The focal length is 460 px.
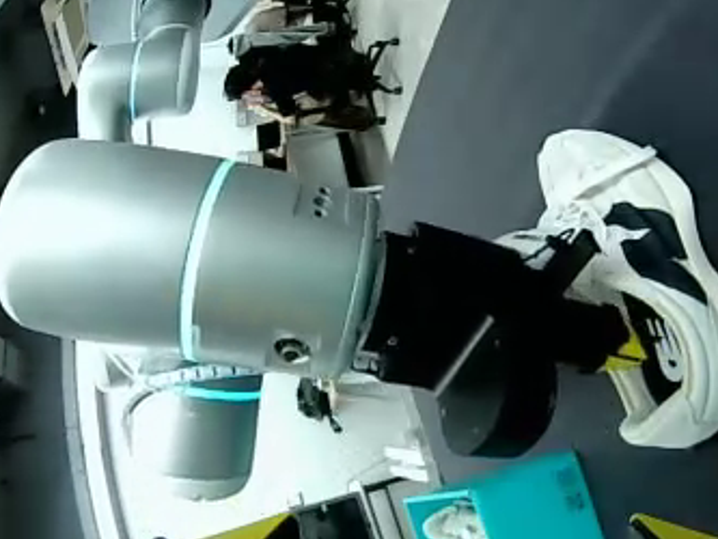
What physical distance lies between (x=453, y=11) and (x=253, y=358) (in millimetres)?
629

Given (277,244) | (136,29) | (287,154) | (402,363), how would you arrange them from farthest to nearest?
(287,154), (136,29), (402,363), (277,244)

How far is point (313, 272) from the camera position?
0.184m

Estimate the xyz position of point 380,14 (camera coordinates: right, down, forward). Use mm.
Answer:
(57, -2144, 3394)

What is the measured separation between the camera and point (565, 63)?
1.319 ft

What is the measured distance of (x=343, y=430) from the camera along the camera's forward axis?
10.530 ft

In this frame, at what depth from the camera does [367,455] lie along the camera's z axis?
313.4 centimetres

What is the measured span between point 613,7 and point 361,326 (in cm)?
37.0

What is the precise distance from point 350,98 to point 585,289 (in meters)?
3.518

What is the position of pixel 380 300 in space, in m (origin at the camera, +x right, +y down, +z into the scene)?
(0.010, 0.014, 0.206)

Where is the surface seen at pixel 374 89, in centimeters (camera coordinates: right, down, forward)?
(5.7, -139.4, 334.5)

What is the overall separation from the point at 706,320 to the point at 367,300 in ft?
0.713

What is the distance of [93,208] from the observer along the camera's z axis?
0.555 feet

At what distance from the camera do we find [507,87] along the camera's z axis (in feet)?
1.682

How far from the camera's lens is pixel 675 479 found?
299 millimetres

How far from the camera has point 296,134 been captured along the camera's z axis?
4.076 m

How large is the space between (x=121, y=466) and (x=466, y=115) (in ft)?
10.998

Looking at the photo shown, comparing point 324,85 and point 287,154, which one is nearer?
point 324,85

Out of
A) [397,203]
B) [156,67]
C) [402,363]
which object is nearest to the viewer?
[402,363]

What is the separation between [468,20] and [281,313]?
0.571 metres

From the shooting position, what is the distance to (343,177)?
14.110 ft

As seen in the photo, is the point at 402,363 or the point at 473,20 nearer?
the point at 402,363

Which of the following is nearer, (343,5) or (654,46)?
(654,46)
